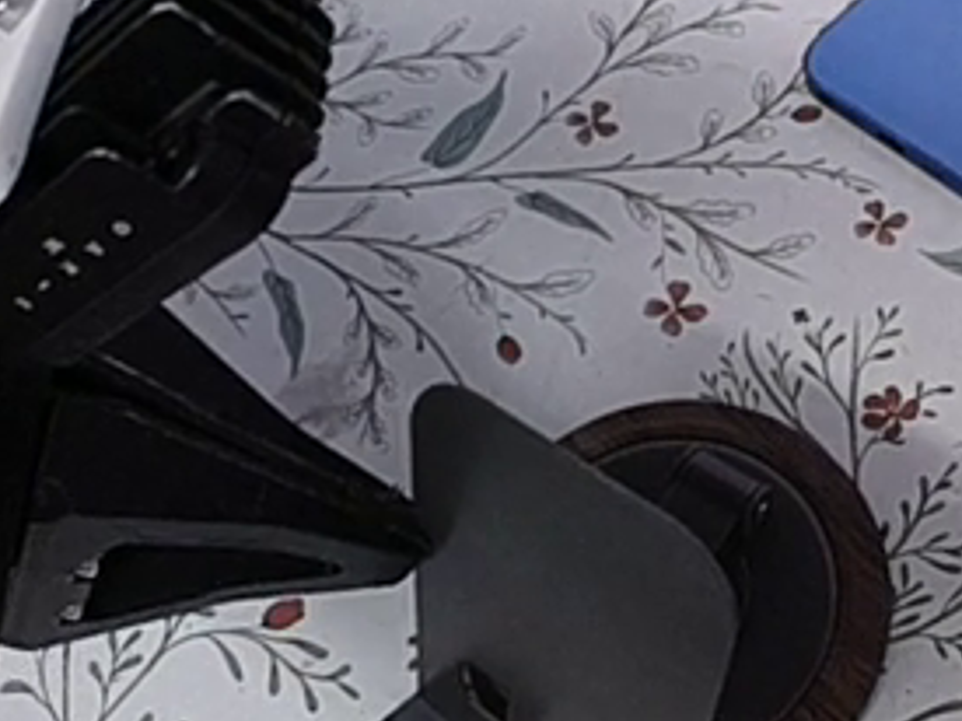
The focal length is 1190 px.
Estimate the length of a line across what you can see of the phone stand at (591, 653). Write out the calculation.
Physical size ≈ 9.4 cm
Edge pixels: (418, 634), (873, 685)
Size in pixels = √((873 − 418)² + (685 − 634)²) = 458 px
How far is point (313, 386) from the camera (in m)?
0.30
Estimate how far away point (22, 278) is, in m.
0.13
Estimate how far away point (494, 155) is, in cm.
32.3
